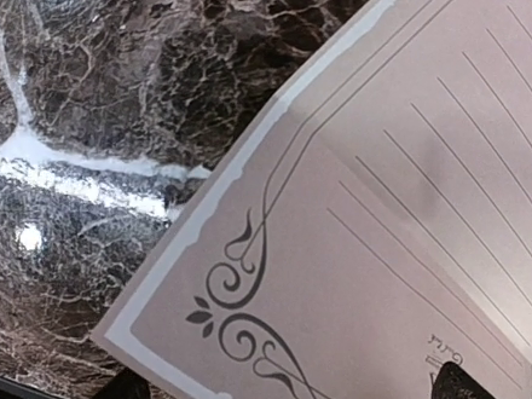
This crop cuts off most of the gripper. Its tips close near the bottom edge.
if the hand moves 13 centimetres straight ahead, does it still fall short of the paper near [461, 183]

no

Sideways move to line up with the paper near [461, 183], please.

right: 5.8 centimetres

